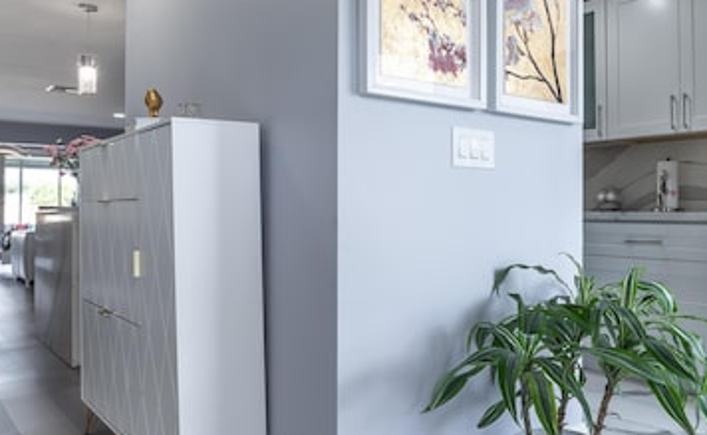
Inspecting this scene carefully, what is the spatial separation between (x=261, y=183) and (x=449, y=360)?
792 millimetres

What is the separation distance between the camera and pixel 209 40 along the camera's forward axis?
248cm

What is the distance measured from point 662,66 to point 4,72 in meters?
6.65

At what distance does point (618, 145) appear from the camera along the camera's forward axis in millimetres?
4017

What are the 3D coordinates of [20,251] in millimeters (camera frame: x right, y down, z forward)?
(-3773, 389, 8178)

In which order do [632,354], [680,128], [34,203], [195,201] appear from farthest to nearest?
[34,203]
[680,128]
[195,201]
[632,354]

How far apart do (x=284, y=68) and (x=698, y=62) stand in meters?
2.41

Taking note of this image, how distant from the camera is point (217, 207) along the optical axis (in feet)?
6.48

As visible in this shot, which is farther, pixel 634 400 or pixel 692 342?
pixel 634 400

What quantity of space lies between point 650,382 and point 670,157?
260cm

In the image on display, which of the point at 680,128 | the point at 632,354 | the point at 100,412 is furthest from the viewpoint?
the point at 680,128

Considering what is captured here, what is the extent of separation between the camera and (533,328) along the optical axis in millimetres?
1767

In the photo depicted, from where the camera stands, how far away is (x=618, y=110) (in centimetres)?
364

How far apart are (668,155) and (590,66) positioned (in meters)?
0.72

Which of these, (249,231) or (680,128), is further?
(680,128)

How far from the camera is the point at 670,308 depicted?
179cm

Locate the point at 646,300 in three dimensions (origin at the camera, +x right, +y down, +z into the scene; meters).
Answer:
(0.90, 0.26, 1.90)

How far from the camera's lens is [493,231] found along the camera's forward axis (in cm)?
207

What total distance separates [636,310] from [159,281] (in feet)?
4.58

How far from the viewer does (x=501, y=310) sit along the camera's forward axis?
82.1 inches

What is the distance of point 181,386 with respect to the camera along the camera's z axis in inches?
74.4

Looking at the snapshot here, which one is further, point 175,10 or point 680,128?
point 680,128

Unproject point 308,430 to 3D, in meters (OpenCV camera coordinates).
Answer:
(-0.12, 0.59, 1.85)
